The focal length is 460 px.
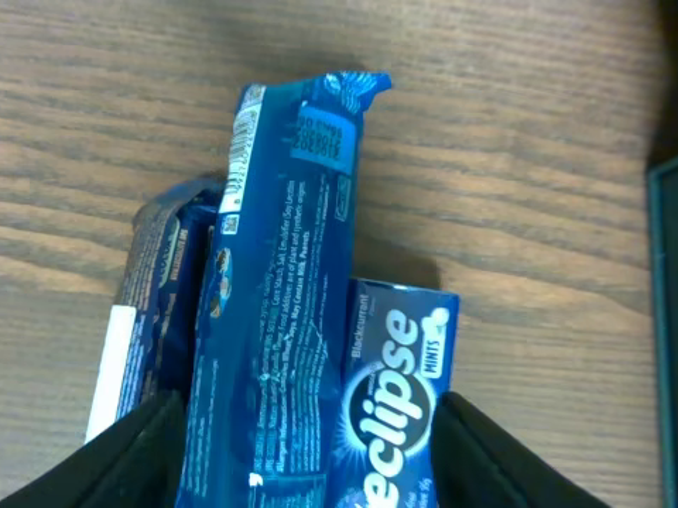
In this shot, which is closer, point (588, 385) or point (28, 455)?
point (28, 455)

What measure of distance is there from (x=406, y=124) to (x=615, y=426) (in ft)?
0.47

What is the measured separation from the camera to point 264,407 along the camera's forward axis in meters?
0.13

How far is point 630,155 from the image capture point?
0.20 meters

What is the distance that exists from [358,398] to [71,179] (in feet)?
0.44

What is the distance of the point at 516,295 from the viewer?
186 mm

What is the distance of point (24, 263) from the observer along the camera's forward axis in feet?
0.53

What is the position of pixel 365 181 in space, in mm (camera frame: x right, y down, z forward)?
(10, -29, 186)

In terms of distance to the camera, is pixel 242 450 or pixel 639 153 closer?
pixel 242 450

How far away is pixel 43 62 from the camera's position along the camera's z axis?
177 mm

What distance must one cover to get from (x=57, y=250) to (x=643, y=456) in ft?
0.77

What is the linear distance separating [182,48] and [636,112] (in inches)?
7.75

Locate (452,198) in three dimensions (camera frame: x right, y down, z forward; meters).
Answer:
(0.045, -0.023, 0.190)

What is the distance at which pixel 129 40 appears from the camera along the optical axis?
7.22 inches

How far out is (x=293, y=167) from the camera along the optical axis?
0.451ft

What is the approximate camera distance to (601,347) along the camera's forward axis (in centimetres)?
18.6

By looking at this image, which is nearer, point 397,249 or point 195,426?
point 195,426
